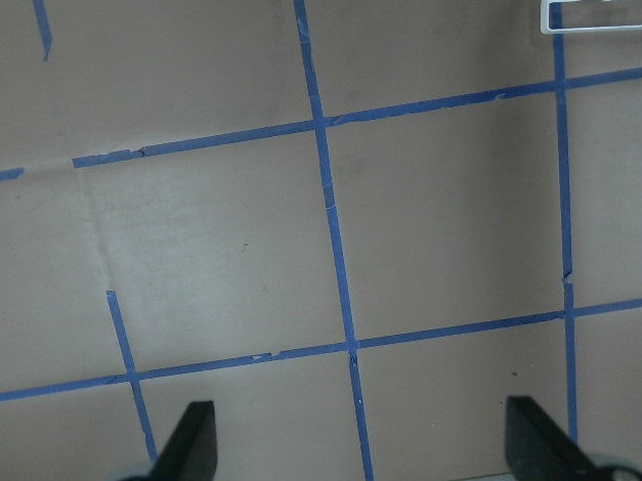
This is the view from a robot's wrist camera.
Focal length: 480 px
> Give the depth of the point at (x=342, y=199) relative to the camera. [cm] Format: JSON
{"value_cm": 48.8}
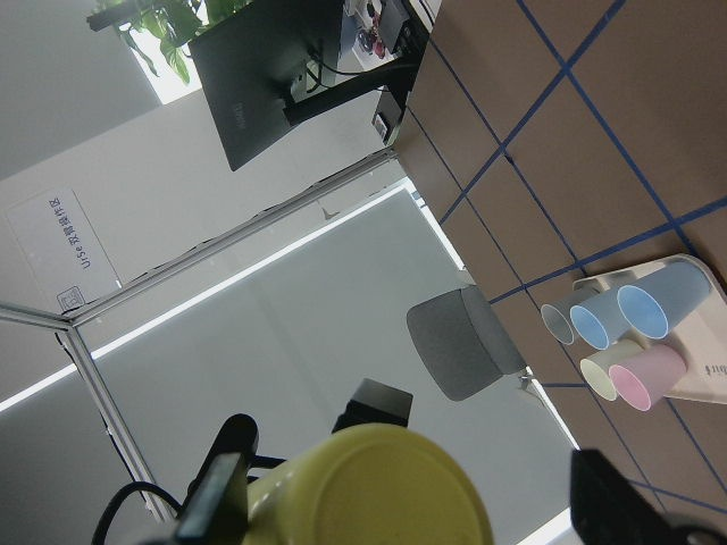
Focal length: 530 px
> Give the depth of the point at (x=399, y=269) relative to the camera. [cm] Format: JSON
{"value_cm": 267.4}
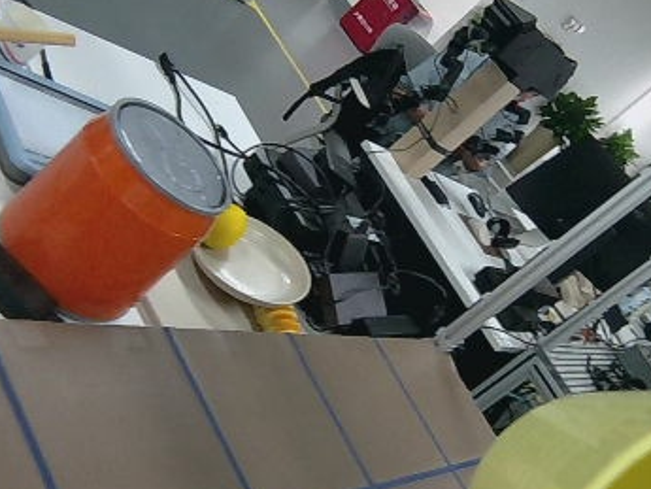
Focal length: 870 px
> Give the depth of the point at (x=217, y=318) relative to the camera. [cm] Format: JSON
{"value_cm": 123.2}
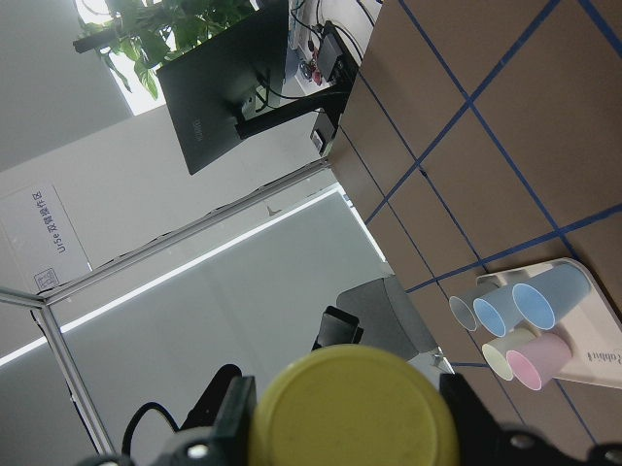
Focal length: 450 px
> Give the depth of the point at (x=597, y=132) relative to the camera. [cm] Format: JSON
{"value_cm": 53.1}
